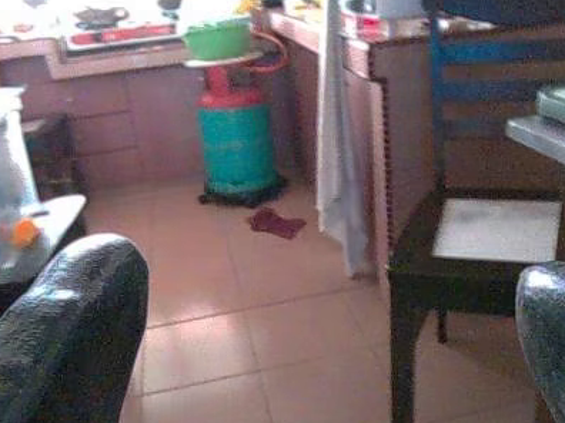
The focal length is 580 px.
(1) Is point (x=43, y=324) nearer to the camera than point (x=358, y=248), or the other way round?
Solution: Point (x=43, y=324)
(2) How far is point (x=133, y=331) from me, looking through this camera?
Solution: 0.094 meters
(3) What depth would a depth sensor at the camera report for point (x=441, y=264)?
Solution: 0.877 meters
